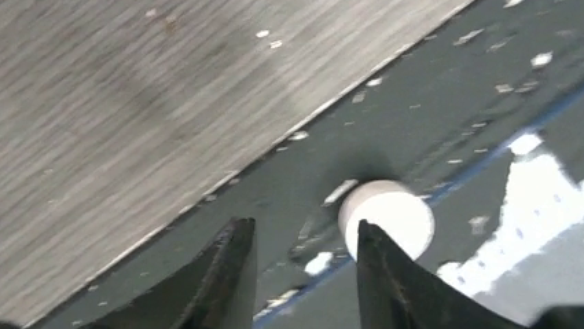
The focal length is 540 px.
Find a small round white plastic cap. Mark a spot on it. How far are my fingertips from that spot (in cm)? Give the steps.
Where the fingertips would meet: pixel (305, 233), depth ≈ 14.9 cm
Small round white plastic cap: pixel (385, 204), depth ≈ 19.7 cm
Ahead = object depth − fingertip depth = 19.7 − 14.9 = 4.8 cm
Right of the fingertips ≈ 2.8 cm
Down from the fingertips ≈ -0.5 cm
Distance = √(ahead² + right² + down²) = √(4.8² + 2.8² + (-0.5)²) = 5.6 cm
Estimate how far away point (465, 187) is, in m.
0.217
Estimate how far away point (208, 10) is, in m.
0.152
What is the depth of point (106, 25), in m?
0.146
